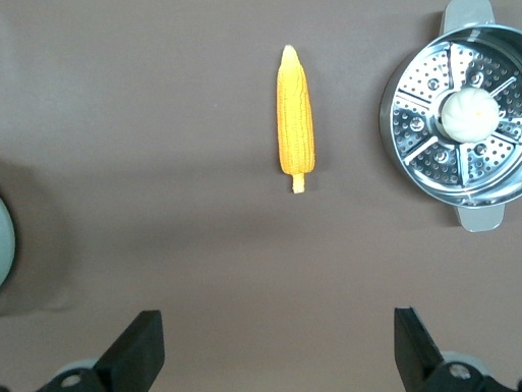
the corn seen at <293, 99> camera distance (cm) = 54.5
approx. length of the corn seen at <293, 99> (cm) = 20.8
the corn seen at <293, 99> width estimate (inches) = 1.9
